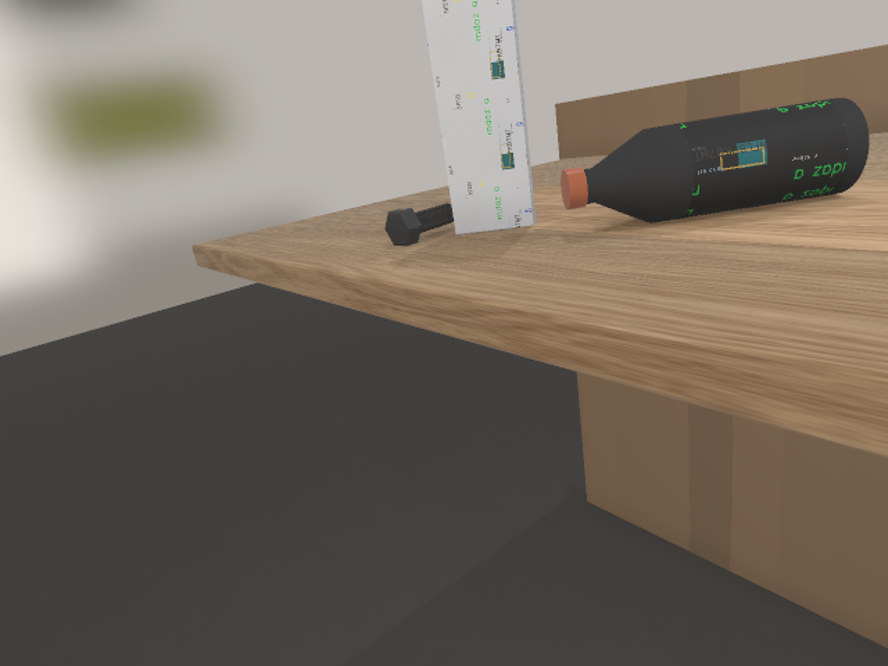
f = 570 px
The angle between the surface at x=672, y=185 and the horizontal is 83°.
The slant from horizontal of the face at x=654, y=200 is 67°.
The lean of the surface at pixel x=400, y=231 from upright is 0°.
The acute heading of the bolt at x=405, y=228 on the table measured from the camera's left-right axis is 48°.
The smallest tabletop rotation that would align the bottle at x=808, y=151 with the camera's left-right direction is 2°.
